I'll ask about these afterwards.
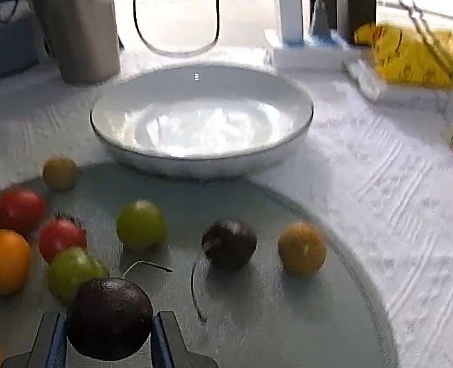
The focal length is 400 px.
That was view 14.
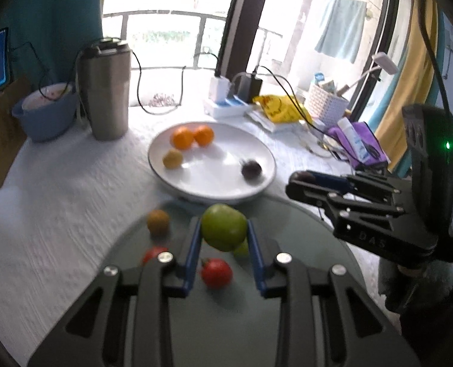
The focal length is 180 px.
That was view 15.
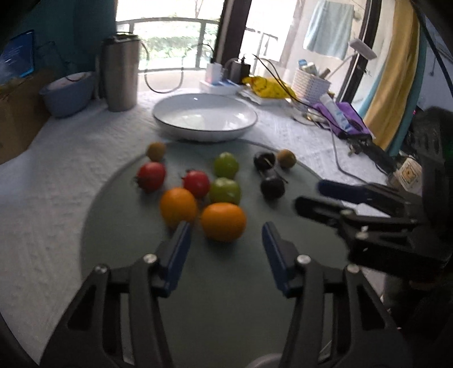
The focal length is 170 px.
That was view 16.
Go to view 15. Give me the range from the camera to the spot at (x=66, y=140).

234 millimetres

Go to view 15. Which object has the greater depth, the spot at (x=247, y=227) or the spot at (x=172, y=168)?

the spot at (x=172, y=168)

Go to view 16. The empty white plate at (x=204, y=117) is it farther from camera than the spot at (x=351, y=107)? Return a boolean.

false

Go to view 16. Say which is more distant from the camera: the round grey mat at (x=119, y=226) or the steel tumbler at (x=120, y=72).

the steel tumbler

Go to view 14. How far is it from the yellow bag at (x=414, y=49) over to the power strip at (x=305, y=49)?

129 millimetres

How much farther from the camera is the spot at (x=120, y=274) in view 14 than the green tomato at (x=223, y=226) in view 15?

99 millimetres

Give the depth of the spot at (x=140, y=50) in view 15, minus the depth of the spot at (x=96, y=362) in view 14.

1077 millimetres

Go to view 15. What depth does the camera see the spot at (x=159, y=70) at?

1405 millimetres

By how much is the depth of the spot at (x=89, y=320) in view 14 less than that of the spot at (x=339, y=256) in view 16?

44 millimetres

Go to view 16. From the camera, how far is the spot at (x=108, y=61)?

204 millimetres

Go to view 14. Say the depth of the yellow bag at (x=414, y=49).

341 millimetres

